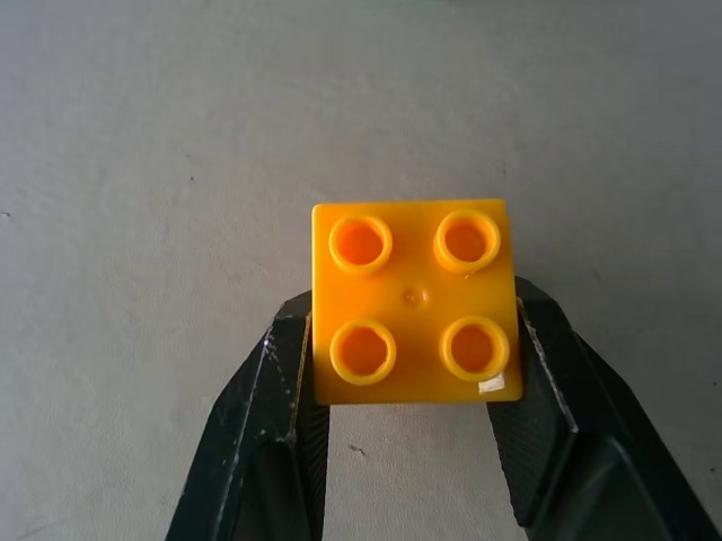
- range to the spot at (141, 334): 12.8 cm
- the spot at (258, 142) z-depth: 14.1 cm
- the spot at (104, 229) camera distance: 13.7 cm
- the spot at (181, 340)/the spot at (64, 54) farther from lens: The spot at (64, 54)
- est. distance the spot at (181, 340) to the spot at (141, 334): 1.2 cm
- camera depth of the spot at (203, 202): 13.7 cm
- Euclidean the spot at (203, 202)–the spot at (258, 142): 2.6 cm
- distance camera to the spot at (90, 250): 13.5 cm
